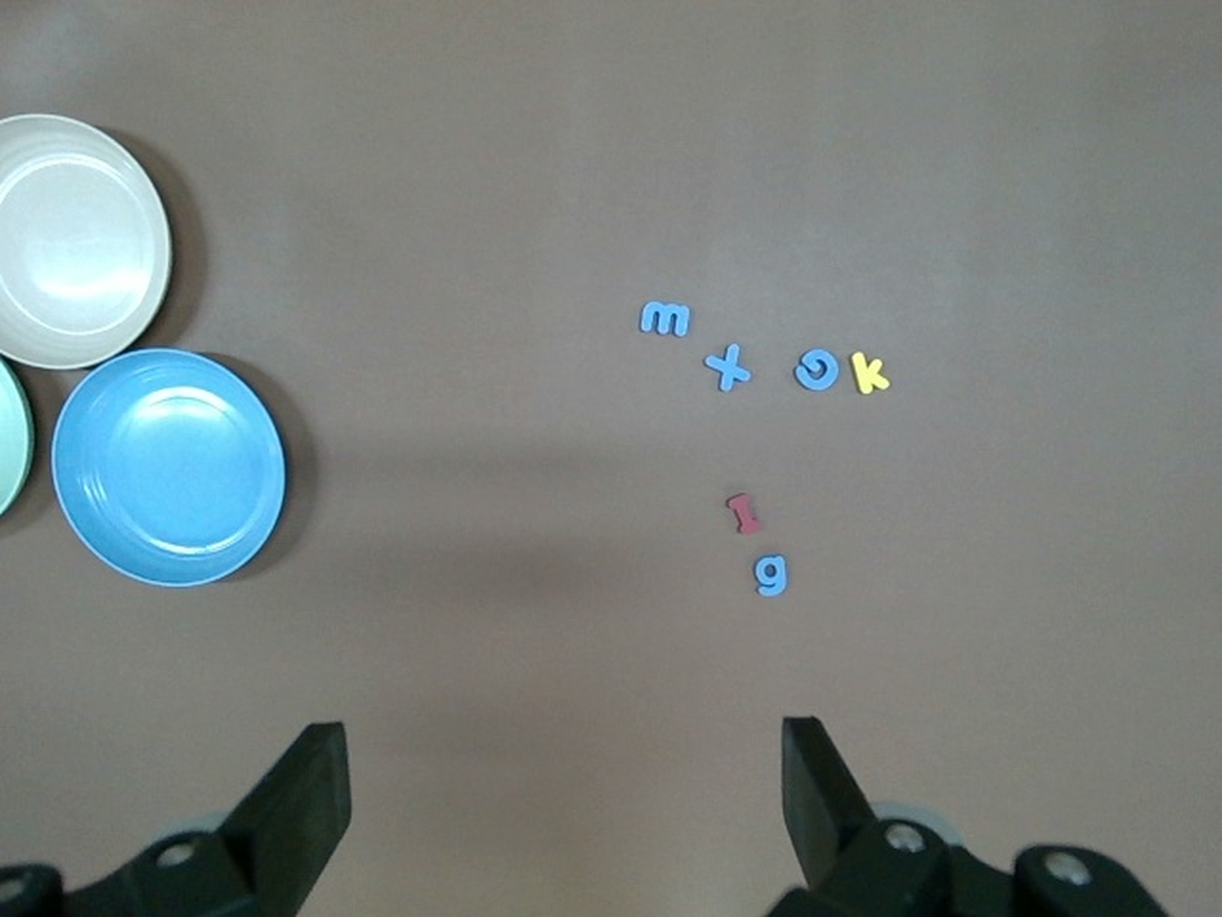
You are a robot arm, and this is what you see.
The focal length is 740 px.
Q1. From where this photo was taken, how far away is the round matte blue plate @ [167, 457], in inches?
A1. 24.5 inches

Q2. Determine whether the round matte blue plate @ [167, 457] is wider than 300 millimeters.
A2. No

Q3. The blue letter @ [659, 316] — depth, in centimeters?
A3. 59.2 centimeters

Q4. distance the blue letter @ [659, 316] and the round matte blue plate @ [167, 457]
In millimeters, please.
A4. 433 millimeters

